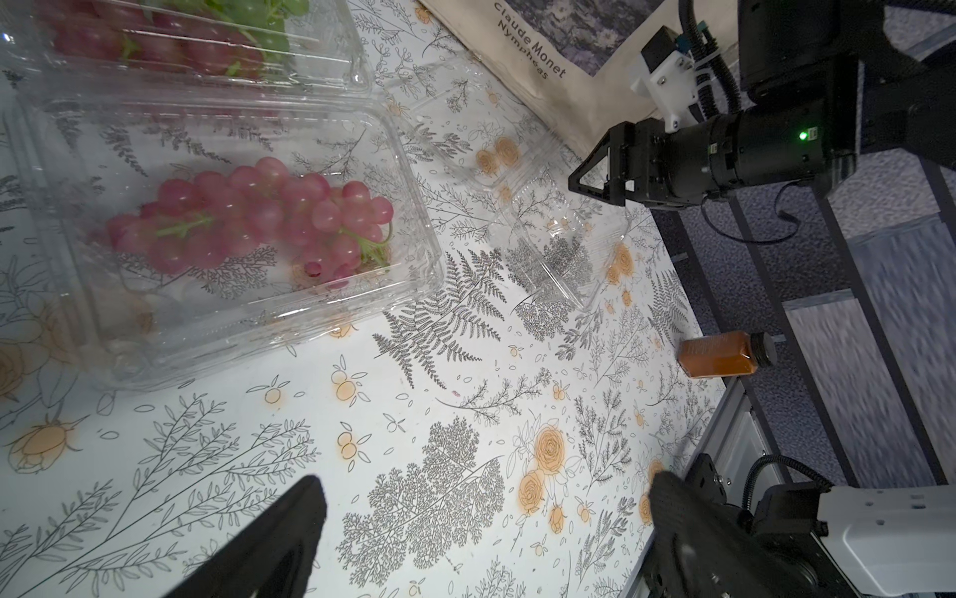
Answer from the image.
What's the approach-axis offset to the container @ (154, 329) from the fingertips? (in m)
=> approx. 0.095 meters
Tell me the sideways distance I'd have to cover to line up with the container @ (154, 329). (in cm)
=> left by 18.1 centimeters
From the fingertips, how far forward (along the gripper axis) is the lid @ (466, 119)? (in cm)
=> approx. 34.5 centimeters
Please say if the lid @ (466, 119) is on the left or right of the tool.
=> left
